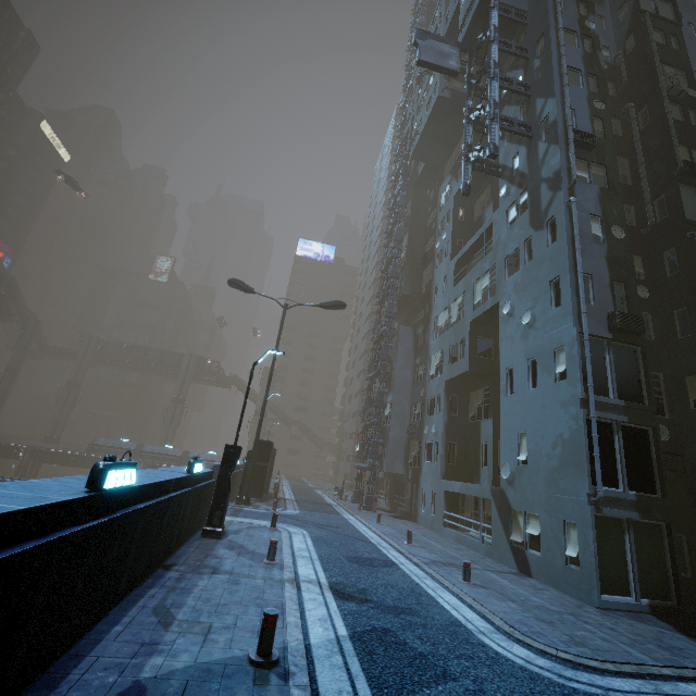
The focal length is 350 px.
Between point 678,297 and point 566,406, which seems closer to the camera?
point 566,406

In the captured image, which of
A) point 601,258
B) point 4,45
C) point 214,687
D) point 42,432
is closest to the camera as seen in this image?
point 214,687

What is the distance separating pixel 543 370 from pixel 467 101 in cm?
1777

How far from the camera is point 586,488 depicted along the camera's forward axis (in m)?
10.9

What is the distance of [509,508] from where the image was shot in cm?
1420

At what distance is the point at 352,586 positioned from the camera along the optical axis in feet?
29.2

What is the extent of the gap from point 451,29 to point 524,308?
25745 mm

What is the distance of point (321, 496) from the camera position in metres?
32.2

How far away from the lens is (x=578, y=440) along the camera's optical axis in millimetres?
11547

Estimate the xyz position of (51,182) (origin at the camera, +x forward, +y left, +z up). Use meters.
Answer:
(69.44, 59.13, 33.09)

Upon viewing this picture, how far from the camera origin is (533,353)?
573 inches

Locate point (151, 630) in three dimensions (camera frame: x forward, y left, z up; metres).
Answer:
(5.53, 3.12, -4.48)

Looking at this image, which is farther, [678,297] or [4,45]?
[4,45]

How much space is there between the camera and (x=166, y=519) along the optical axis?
823cm

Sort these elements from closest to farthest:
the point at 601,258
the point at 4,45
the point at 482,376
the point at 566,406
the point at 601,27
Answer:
the point at 566,406 → the point at 601,258 → the point at 482,376 → the point at 601,27 → the point at 4,45

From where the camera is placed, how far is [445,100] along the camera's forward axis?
26.4 m

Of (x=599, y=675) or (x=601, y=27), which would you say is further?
(x=601, y=27)

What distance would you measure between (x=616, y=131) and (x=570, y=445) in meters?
18.6

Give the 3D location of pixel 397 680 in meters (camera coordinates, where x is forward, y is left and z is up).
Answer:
(5.14, -0.73, -4.91)

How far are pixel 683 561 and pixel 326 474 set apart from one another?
65.2 m

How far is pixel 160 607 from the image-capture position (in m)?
6.32

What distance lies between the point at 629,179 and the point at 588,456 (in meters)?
15.8

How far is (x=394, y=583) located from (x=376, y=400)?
18470 mm
